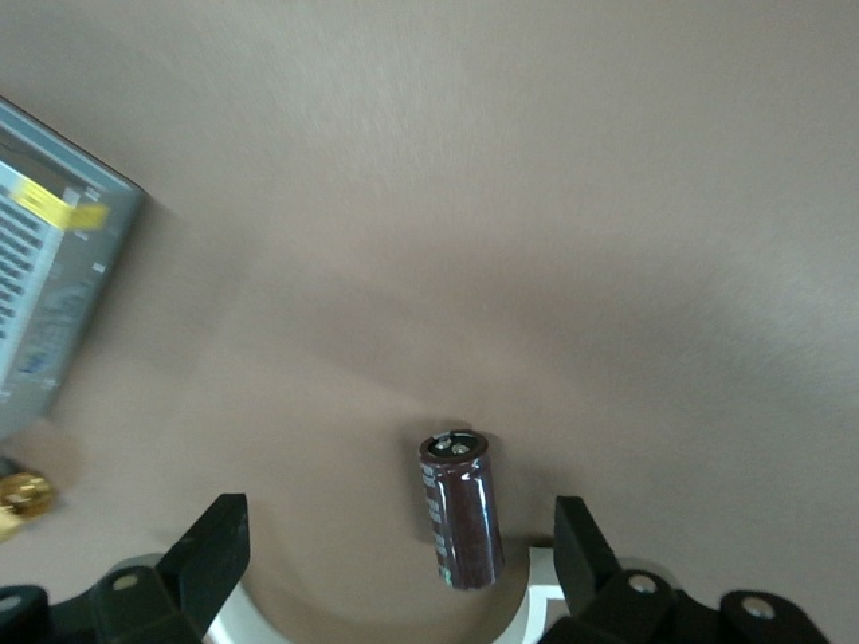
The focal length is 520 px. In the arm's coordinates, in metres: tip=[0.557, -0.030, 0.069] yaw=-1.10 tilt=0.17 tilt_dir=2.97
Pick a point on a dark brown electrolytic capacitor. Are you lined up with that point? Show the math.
Dark brown electrolytic capacitor: pixel (462, 507)
Where the gripper would land: (423, 441)
Gap right in the image ≈ 0.016 m
Gap up in the image ≈ -0.023 m
Image right, in the arm's axes = (cos(yaw), sin(yaw)) = (cos(-1.10), sin(-1.10)) = (0.454, -0.891)
Image up, in the arm's axes = (-sin(yaw), cos(yaw)) = (0.891, 0.454)
Move = gap right × image right + gap up × image up = 0.016 × (0.454, -0.891) + (-0.023) × (0.891, 0.454) = (-0.013, -0.025) m
New position = tip + move = (0.557, -0.030) + (-0.013, -0.025) = (0.544, -0.055) m
Length of the move = √((-0.013)² + (-0.025)²) = 0.028 m
Lined up (within 0.02 m)? 0.028 ≥ 0.02, so no
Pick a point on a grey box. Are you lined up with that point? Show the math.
Grey box: pixel (47, 289)
Where the gripper would land: (423, 441)
Gap right in the image ≈ -0.143 m
Gap up in the image ≈ 0.070 m
Image right, in the arm's axes = (cos(yaw), sin(yaw)) = (cos(-1.10), sin(-1.10)) = (0.454, -0.891)
Image up, in the arm's axes = (-sin(yaw), cos(yaw)) = (0.891, 0.454)
Move = gap right × image right + gap up × image up = -0.143 × (0.454, -0.891) + 0.070 × (0.891, 0.454) = (-0.003, 0.159) m
New position = tip + move = (0.557, -0.030) + (-0.003, 0.159) = (0.554, 0.129) m
Length of the move = √((-0.003)² + 0.159²) = 0.159 m
Lined up (within 0.02 m)? 0.159 ≥ 0.02, so no
